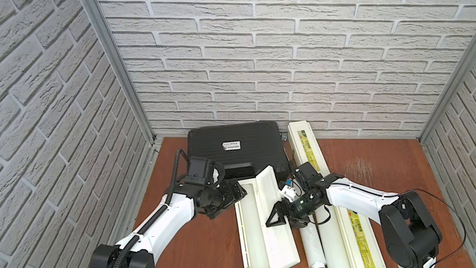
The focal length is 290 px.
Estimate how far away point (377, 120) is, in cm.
121.2
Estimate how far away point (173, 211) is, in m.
0.570
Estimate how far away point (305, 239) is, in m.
0.904
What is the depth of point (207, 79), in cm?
106.4
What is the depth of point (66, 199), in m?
0.762
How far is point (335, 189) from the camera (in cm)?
68.7
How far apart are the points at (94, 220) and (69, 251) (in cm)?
13.2
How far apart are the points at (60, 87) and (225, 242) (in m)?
0.629
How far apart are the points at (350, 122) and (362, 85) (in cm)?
17.7
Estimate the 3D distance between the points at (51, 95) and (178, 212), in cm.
46.1
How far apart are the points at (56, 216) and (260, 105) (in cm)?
76.0
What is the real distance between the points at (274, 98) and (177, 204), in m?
0.663
